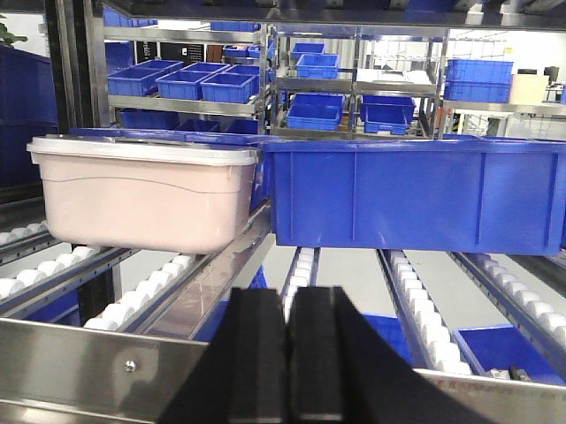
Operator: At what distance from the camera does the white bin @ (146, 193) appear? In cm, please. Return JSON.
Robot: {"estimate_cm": 59.7}
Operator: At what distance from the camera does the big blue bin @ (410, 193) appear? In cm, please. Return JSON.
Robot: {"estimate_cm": 67.1}
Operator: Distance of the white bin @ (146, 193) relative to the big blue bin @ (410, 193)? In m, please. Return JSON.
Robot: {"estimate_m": 0.389}
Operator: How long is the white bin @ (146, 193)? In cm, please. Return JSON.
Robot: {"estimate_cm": 29.0}
